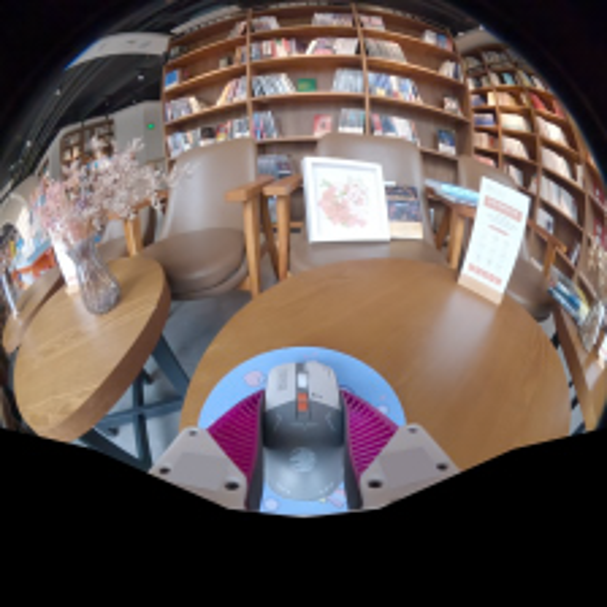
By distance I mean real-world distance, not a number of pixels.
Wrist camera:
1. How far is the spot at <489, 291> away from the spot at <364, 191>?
I get 55.5 cm.
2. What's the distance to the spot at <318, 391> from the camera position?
Somewhere near 13.7 cm.
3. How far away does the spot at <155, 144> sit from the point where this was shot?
Roughly 391.4 cm from the viewpoint.
